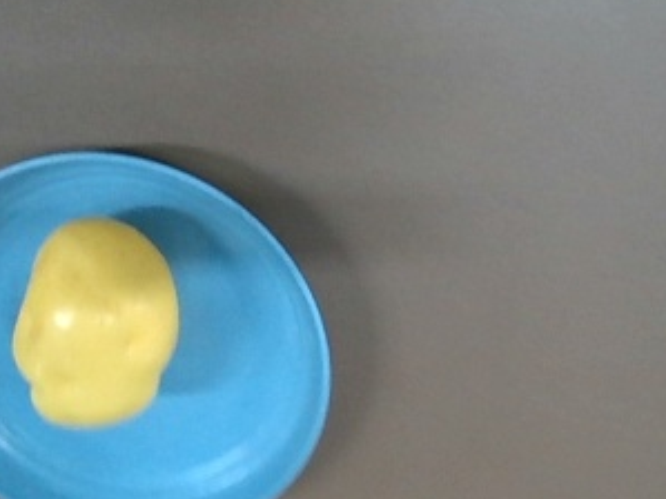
If we cropped this photo down to only its right half, would the blue plate seen at (232,424) still be in it?
no

At the same range, which of the blue plate seen at (232,424) or the yellow potato would return more points to a depth camera?
the blue plate

When packing a bag, which of the yellow potato or the blue plate seen at (232,424) is the less bulky item to fit in?
the yellow potato

